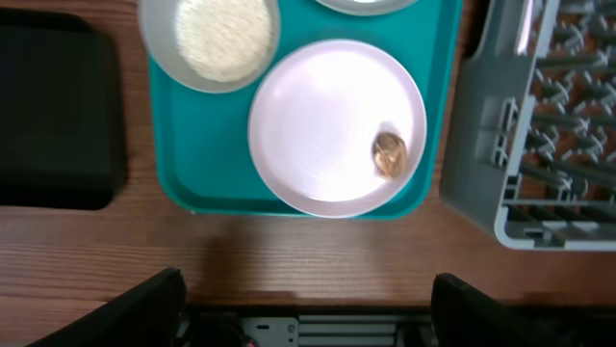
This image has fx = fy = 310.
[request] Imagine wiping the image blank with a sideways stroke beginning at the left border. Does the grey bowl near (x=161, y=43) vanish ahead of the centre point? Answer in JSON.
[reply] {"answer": "yes"}
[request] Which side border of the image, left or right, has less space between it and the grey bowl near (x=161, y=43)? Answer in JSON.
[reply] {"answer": "left"}
